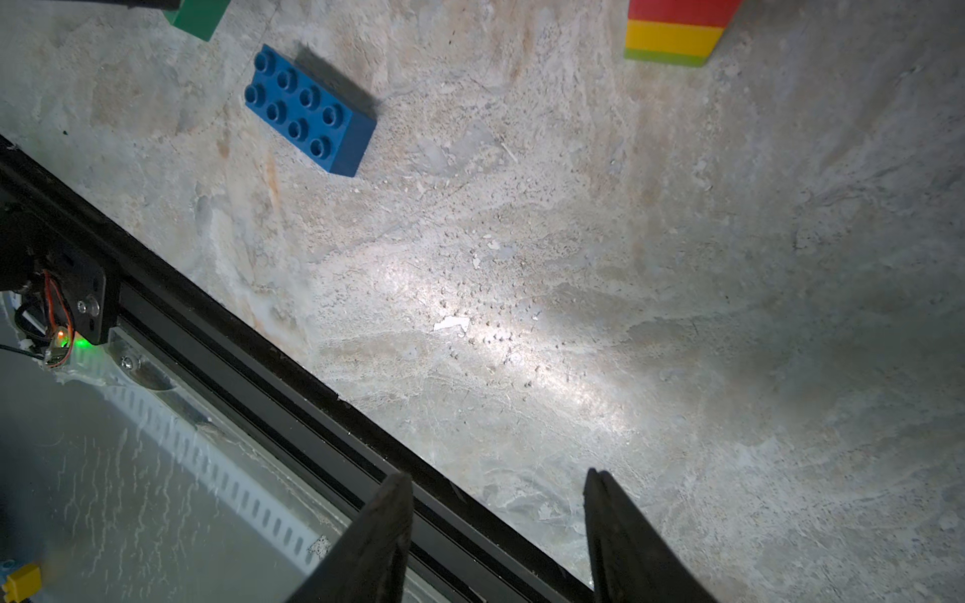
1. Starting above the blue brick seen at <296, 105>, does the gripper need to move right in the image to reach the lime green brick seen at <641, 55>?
yes
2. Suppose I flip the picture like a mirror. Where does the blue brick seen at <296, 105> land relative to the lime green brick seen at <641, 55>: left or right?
right
